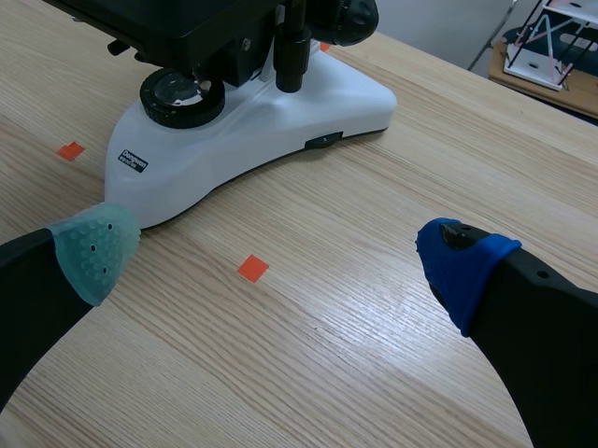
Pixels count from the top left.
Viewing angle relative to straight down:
31°
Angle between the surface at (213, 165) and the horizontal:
86°
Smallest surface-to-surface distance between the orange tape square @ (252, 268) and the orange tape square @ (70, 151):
0.196 metres
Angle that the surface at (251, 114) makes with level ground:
34°
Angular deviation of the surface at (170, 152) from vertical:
65°
